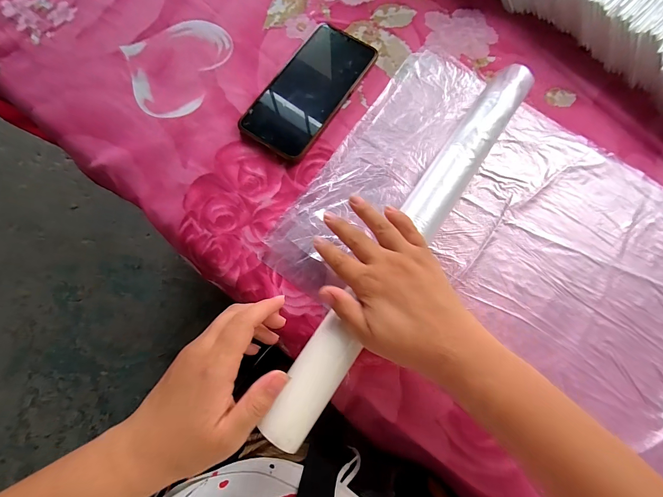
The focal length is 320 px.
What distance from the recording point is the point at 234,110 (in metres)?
0.33

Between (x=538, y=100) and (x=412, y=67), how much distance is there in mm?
142

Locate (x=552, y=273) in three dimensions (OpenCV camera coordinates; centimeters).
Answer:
(21.3, 2.4, 30.4)

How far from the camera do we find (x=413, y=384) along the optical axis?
27.5 cm

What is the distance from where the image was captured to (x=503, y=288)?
29.8 cm

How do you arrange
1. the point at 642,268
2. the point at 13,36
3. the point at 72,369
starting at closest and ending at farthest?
the point at 642,268
the point at 13,36
the point at 72,369

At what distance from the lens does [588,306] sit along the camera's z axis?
29.5cm

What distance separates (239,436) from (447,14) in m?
0.47

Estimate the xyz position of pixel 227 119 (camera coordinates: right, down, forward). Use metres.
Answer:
(-0.109, -0.135, 0.330)

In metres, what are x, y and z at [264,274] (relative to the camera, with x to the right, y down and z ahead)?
(-0.063, 0.025, 0.297)

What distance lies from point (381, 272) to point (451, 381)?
86mm

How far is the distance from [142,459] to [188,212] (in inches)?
7.97

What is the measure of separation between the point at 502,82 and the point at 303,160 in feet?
0.69

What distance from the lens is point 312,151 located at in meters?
0.32

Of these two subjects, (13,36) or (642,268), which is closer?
(642,268)

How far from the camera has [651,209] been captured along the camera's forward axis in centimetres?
31.9

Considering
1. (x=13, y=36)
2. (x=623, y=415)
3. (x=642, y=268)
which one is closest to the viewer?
(x=623, y=415)

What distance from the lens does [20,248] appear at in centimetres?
85.3

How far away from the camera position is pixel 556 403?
0.20 meters

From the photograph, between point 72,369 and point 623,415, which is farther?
point 72,369

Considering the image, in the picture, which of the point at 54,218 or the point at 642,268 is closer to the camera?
the point at 642,268

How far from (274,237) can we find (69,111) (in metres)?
0.26

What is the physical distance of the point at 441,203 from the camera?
0.28 meters
